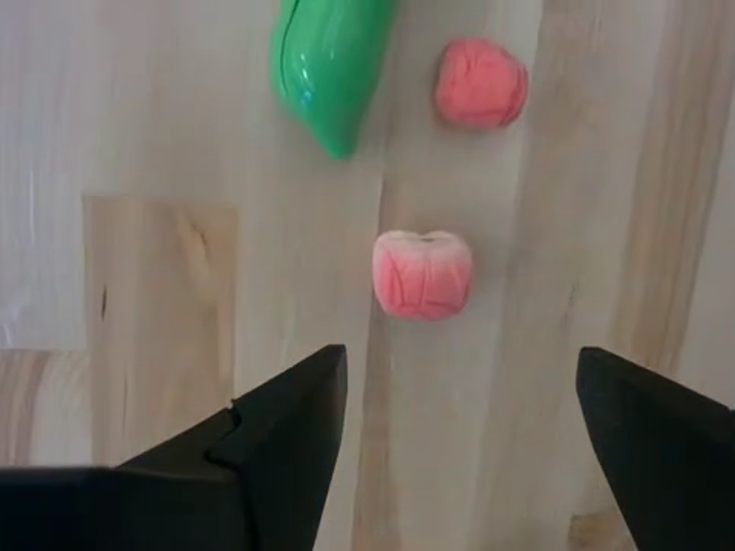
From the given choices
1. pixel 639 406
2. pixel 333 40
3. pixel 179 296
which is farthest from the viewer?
pixel 179 296

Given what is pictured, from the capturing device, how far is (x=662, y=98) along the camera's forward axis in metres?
0.162

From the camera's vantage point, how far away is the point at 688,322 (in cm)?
18.3

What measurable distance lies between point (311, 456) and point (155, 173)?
0.106m

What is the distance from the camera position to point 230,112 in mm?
151

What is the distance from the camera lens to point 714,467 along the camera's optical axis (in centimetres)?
5.9

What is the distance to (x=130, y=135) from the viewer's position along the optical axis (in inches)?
5.89

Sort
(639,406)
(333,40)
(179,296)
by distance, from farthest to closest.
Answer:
(179,296)
(333,40)
(639,406)

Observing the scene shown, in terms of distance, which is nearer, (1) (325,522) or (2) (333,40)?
(2) (333,40)

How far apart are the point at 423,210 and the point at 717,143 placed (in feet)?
0.368

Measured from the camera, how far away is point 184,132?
15.1 cm

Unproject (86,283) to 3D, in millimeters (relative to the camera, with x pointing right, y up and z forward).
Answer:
(-83, -3, 157)

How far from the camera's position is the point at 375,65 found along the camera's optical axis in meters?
0.133

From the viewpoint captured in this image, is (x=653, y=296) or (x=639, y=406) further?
(x=653, y=296)

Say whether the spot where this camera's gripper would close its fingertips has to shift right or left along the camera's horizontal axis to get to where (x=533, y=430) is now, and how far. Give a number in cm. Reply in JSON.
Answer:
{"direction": "right", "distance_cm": 4.3}

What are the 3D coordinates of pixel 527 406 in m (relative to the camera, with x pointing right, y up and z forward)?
(0.061, -0.050, 0.183)

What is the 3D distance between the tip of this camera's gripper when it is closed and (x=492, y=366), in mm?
75

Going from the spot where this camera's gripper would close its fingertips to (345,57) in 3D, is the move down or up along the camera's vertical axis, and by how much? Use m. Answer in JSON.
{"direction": "up", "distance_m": 0.076}

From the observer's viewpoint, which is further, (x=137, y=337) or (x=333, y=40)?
(x=137, y=337)

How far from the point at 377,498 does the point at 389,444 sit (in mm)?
22

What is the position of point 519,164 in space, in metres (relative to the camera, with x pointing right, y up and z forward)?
(0.051, 0.037, 0.162)

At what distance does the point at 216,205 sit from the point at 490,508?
0.499 feet

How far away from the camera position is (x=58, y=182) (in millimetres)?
150

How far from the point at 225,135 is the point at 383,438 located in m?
0.114

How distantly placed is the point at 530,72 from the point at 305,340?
0.115 metres

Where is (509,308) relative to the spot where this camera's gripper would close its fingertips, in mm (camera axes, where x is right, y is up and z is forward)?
(29, 9, 66)

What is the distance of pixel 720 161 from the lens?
0.170 meters
